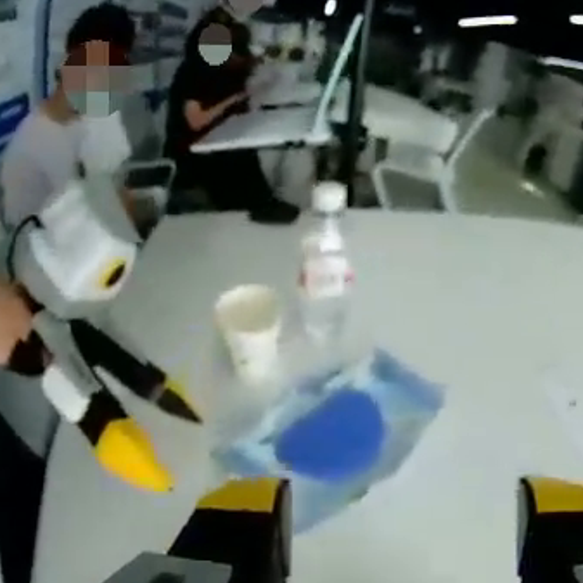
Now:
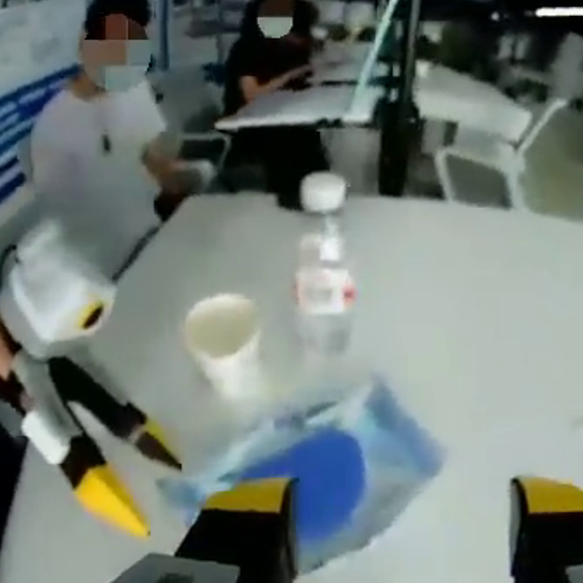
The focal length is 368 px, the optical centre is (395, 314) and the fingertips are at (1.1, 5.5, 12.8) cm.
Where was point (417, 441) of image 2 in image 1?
[421, 388]
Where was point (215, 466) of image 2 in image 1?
[253, 430]
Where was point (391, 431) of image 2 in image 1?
[398, 383]
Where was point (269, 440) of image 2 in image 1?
[295, 404]
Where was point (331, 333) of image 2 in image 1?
[335, 314]
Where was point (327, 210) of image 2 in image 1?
[331, 210]
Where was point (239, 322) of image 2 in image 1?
[265, 305]
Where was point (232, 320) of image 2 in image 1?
[259, 304]
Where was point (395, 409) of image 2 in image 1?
[397, 368]
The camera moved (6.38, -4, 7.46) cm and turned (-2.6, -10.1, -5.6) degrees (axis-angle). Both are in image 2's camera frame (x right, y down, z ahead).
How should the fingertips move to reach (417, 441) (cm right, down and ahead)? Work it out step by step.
Match in image 1: (421, 388)
Lens distortion: small
Corrected for the turn = (421, 388) rotated by (2.6, 10.1, 5.6) degrees = (480, 378)
Parallax in x = 480 - 417 = 63 px
Pixels from centre = 480 - 395 = 85 px
Depth = (focal length * move right - pixels from centre * move ahead) / parallax = (368 * 6.38 - 85 * 7.46) / 63 = (2347.84 - 634.1) / 63 = 1713.74 / 63 = 27.2 cm
Right of the camera: about 1.7 cm
Down from the camera: about 9.9 cm
Offset = (right, down, depth) - fingertips = (1.7, 9.9, 27.2) - (1.1, 5.5, 12.8) = (0.6, 4.4, 14.4) cm
If I closed now, would that point be between the fingertips? no
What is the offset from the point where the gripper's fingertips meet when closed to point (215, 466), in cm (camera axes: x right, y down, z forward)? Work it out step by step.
Match in image 1: (253, 430)
Lens distortion: too large to triangulate
Depth: about 25.4 cm
Right of the camera: about -14.7 cm
Down from the camera: about 12.3 cm
Offset = (right, down, depth) - fingertips = (-14.7, 12.3, 25.4) - (1.1, 5.5, 12.8) = (-15.8, 6.8, 12.6) cm
If I closed now, would that point be between the fingertips? no
